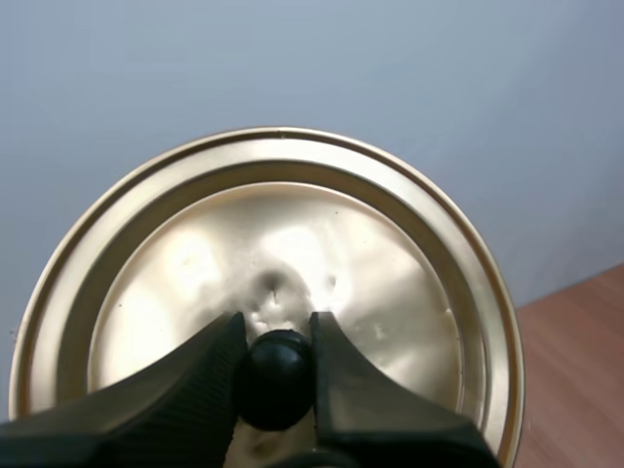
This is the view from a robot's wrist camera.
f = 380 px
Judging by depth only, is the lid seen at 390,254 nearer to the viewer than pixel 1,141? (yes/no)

Yes.

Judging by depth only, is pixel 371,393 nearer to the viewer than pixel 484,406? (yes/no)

Yes.

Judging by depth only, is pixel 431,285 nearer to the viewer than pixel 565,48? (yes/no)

Yes.

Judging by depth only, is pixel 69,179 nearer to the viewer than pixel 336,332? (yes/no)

No.

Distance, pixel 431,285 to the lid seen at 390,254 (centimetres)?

Roughly 2.0 cm.

